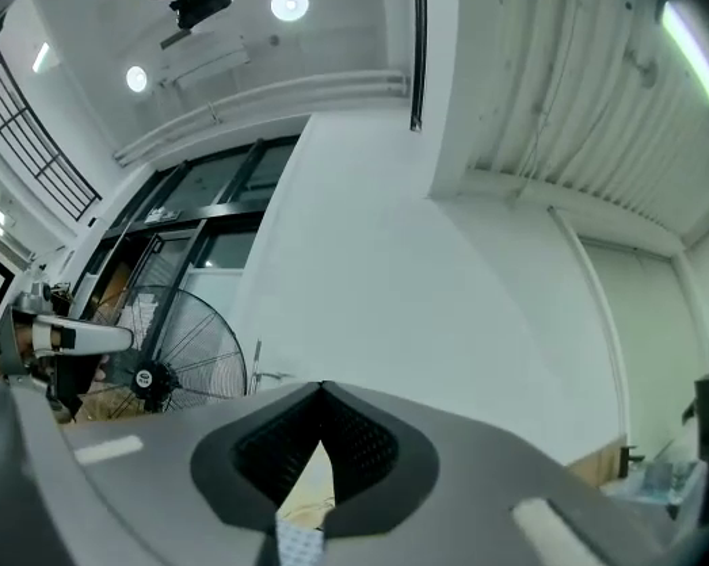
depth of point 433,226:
1.23 metres
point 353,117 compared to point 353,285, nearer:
Point 353,285
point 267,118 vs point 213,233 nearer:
Point 213,233
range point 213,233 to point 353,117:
2.28 metres
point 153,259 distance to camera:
1.60 metres
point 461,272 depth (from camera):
1.07 metres
